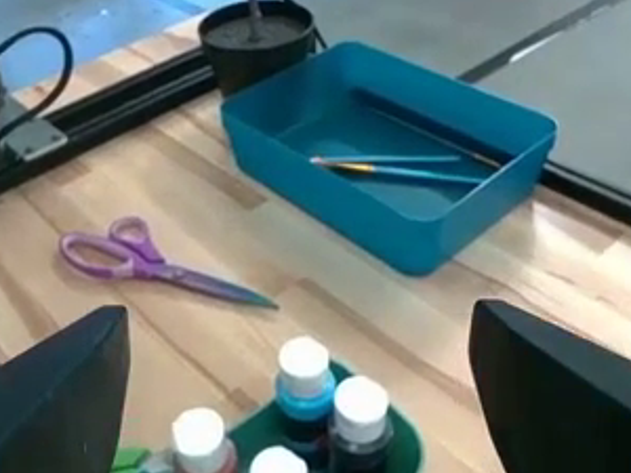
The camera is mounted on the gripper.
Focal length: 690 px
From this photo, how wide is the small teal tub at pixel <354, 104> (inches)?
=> 10.8in
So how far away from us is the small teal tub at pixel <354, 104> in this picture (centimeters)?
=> 74.2cm
